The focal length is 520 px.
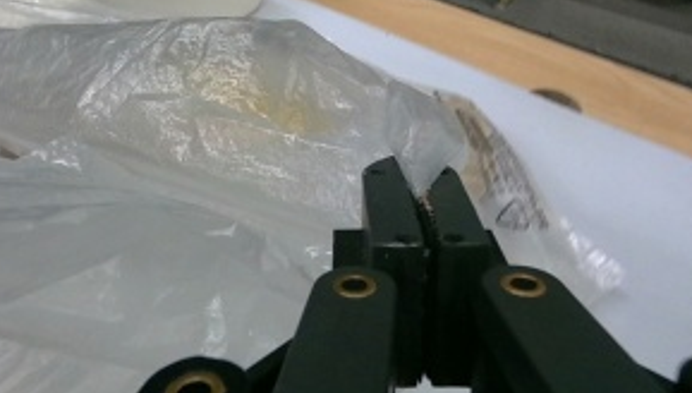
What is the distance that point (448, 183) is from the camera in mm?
105

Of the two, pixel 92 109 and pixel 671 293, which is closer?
pixel 92 109

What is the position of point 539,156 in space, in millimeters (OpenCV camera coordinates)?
(130, -27, 346)

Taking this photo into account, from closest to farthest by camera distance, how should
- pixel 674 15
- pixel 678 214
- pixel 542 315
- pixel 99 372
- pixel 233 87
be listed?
pixel 542 315, pixel 233 87, pixel 99 372, pixel 678 214, pixel 674 15

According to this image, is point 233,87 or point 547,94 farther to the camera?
point 547,94

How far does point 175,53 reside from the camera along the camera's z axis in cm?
19.8

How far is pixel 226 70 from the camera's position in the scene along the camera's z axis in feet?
0.634

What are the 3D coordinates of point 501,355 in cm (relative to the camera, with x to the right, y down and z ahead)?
(1.9, 1.9, 6.5)

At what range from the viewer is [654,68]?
1.329 meters

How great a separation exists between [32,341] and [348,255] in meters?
0.219

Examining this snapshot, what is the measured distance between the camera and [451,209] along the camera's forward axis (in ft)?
0.294

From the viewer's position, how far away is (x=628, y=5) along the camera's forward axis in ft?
4.962

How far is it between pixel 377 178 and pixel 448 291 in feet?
0.118

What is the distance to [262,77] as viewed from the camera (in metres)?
0.190

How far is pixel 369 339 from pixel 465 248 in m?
0.024

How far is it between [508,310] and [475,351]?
1.3cm

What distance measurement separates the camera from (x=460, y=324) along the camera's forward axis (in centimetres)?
8.0

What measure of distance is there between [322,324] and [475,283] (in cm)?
2.3

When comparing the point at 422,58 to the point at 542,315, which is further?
the point at 422,58

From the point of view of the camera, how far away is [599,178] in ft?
1.085

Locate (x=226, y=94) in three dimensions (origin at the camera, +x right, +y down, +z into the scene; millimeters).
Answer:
(-44, -38, 192)

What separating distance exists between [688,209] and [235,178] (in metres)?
0.275

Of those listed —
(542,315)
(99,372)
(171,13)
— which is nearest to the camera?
(542,315)
